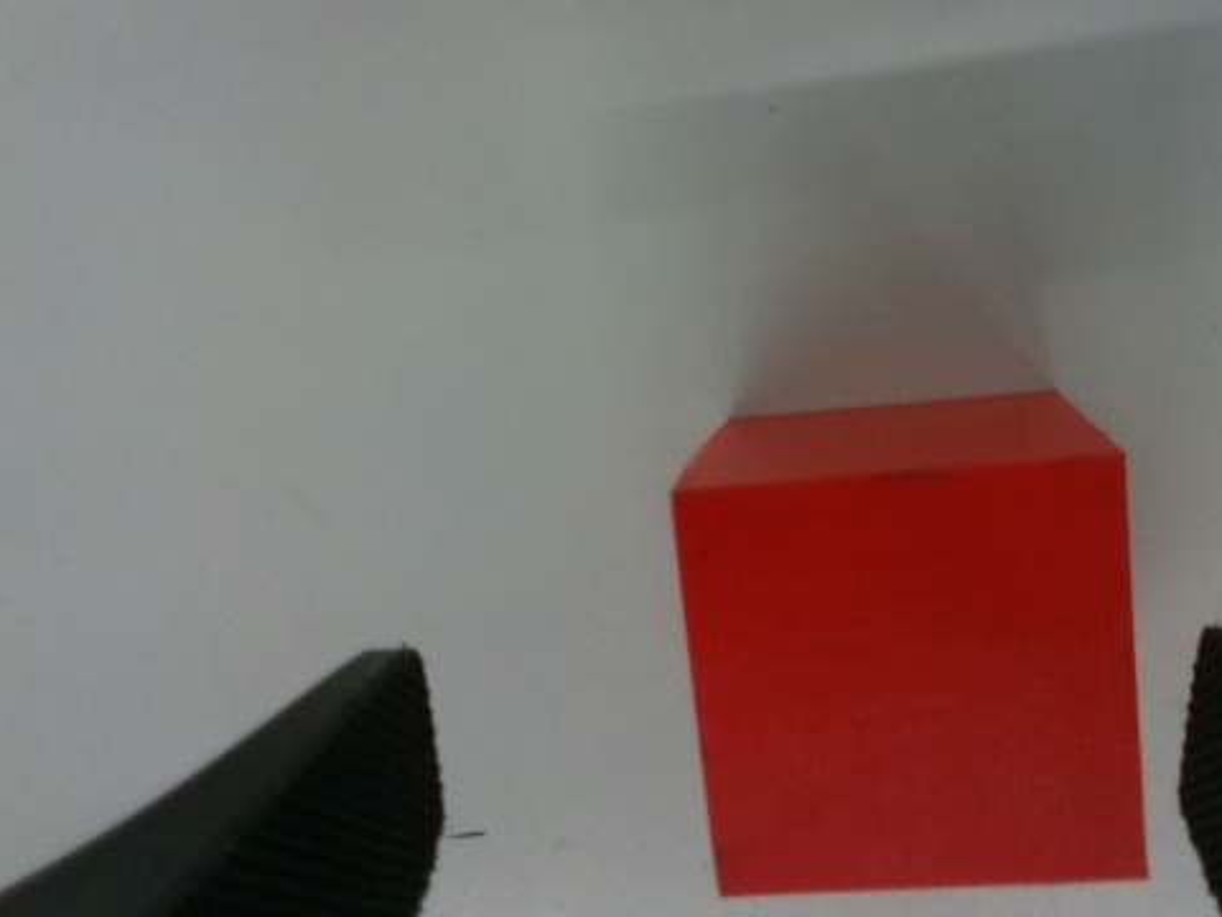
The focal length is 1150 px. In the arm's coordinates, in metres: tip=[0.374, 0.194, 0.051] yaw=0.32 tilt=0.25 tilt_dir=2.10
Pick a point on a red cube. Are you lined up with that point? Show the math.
Red cube: pixel (907, 546)
Going straight down, the gripper lands at: (823, 742)
Error right in the picture ≈ 0.009 m
Error up in the picture ≈ 0.022 m
Picture right, in the arm's axes = (cos(yaw), sin(yaw)) = (cos(0.32), sin(0.32)) = (0.949, 0.315)
Picture up, in the arm's axes = (-sin(yaw), cos(yaw)) = (-0.315, 0.949)
Move = error right × picture right + error up × picture up = 0.009 × (0.949, 0.315) + 0.022 × (-0.315, 0.949) = (0.002, 0.024) m
Target = tip + move = (0.374, 0.194) + (0.002, 0.024) = (0.376, 0.218) m
Length of the move = √(0.002² + 0.024²) = 0.024 m
Lined up (within 0.02 m)? 0.024 ≥ 0.02, so no
